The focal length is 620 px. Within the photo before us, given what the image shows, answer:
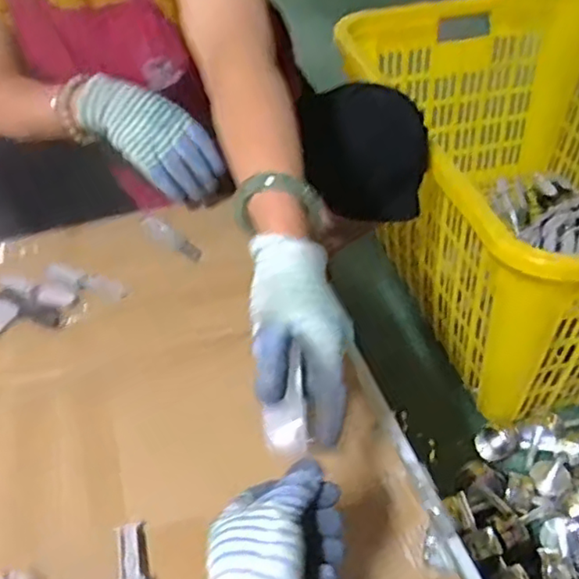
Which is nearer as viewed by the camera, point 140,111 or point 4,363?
point 4,363

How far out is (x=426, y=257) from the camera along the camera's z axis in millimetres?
1115

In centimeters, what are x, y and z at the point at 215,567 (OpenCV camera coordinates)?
(-4.2, 15.8, 33.0)

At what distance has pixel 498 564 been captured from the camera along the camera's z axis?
77.8cm

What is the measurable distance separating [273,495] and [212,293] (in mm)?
335

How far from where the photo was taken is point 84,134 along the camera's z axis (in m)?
0.810

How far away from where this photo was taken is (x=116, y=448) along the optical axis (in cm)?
53.9

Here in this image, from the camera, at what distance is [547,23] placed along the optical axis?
1.419m

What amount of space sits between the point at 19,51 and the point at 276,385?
0.655 m

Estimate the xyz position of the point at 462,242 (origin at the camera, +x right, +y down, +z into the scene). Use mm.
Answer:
(267, -65, 947)

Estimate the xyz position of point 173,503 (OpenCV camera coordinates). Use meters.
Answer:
(-0.095, 0.179, 0.494)

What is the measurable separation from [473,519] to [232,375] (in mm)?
491

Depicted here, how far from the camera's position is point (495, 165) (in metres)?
1.637

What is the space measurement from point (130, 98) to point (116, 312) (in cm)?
26.9

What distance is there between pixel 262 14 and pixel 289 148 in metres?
0.169

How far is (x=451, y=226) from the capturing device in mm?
976

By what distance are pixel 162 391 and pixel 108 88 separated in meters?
0.393

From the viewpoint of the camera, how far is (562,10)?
139.2 centimetres

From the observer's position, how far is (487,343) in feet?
3.070

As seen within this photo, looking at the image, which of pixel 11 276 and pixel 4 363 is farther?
pixel 11 276
